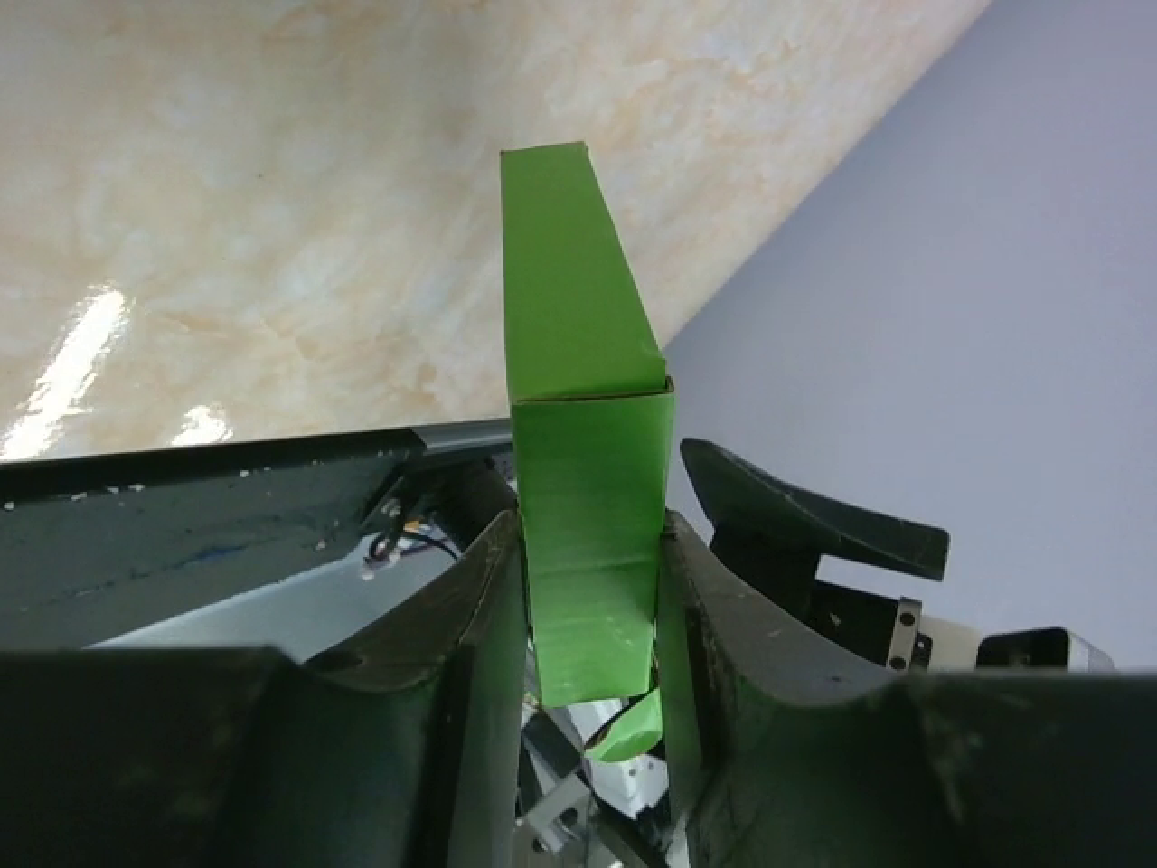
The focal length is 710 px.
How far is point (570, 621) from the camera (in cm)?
13.5
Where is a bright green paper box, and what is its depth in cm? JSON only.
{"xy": [592, 396], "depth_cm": 10.5}
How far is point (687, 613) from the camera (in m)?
0.091
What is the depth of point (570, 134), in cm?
31.0
